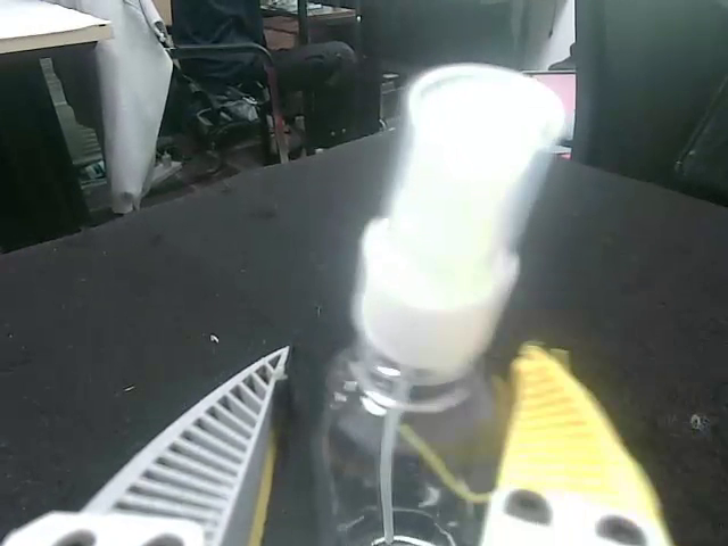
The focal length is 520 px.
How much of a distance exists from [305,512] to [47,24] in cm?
130.5

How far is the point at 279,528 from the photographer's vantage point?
0.174 m

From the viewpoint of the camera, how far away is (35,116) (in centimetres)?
118.7

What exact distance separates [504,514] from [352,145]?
1.376 ft

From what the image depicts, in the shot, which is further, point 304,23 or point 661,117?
point 304,23

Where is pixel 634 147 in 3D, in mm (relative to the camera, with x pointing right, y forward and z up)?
(290, 532, 122)

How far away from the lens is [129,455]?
200 mm

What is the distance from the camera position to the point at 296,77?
1565mm

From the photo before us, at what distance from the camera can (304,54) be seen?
1.586 meters

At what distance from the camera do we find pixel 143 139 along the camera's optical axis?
4.972 ft

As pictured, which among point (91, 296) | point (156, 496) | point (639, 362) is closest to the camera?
point (156, 496)

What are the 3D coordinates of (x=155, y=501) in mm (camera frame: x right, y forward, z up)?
(-30, 81, -36)

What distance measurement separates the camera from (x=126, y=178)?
1554mm

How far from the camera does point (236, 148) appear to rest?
182.9 cm

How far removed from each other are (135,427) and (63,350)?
6.7 cm

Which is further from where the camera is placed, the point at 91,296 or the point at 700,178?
the point at 700,178

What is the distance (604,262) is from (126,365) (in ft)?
0.868

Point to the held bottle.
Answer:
(375, 479)
